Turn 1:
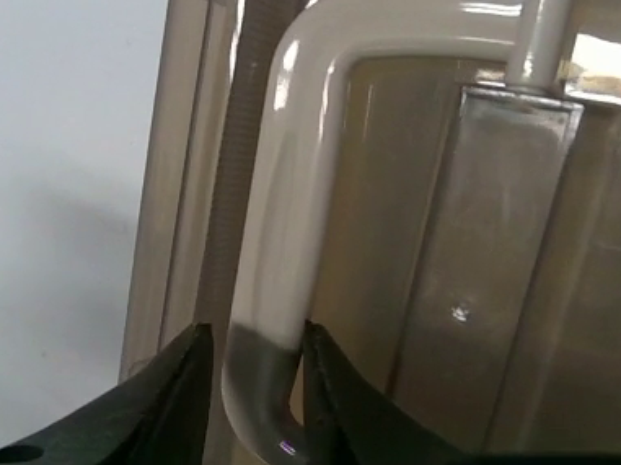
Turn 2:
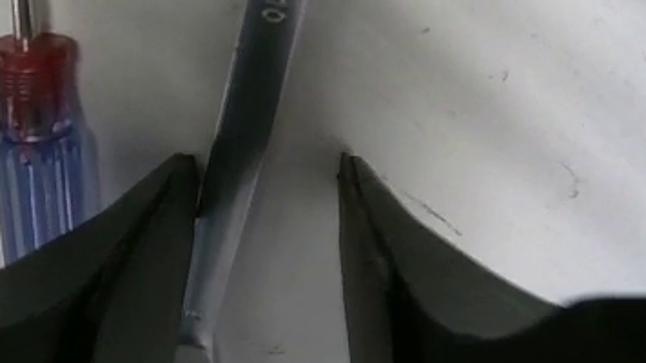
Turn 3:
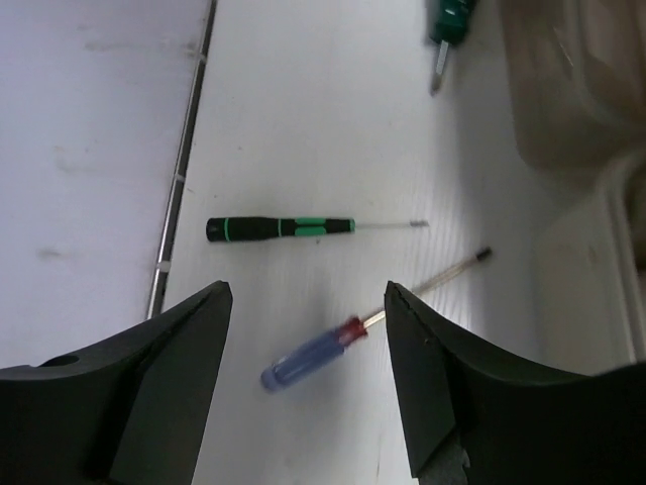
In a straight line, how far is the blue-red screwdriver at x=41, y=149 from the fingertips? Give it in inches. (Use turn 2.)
About 1.8 in from the blue-red screwdriver at x=41, y=149.
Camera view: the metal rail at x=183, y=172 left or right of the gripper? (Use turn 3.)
Hmm, left.
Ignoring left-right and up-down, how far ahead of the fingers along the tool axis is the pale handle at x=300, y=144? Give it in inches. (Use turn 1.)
About 0.9 in.
